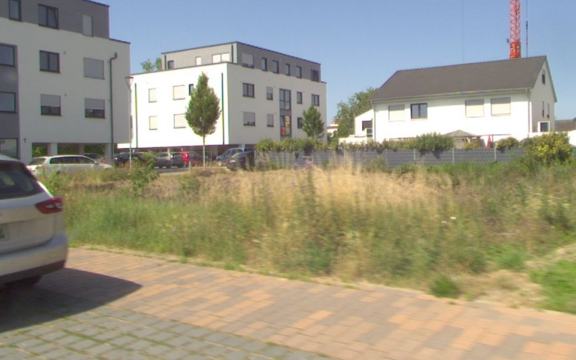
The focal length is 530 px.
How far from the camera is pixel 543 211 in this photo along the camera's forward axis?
8.42 metres

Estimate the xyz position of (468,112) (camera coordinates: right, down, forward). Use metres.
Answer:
(15.09, -5.39, 42.90)

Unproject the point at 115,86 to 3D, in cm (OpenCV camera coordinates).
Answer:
(-1312, -694, 4187)

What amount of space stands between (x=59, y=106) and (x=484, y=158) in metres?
28.7

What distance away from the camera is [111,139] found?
4165cm

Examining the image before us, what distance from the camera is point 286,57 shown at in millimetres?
60921

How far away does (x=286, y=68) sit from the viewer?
6110 cm

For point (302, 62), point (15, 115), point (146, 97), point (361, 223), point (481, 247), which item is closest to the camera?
point (481, 247)

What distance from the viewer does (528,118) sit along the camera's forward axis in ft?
131

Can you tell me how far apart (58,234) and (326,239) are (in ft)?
9.28

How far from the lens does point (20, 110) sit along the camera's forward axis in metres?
35.9

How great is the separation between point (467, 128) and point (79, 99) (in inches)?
1185

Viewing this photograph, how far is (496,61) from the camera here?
4718 centimetres

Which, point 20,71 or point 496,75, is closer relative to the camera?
point 20,71

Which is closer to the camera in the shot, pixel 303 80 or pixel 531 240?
pixel 531 240

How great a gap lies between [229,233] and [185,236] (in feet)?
2.06

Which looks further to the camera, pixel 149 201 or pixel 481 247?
pixel 149 201

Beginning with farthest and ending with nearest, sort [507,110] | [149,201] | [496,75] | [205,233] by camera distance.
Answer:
[496,75] → [507,110] → [149,201] → [205,233]

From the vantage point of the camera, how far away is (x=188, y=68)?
5542 centimetres

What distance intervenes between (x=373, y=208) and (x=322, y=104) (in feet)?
204

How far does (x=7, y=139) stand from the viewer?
3543 cm

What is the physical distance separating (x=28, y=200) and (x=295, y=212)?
2.90 m

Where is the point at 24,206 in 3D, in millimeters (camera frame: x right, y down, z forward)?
(-2344, 218, 5013)
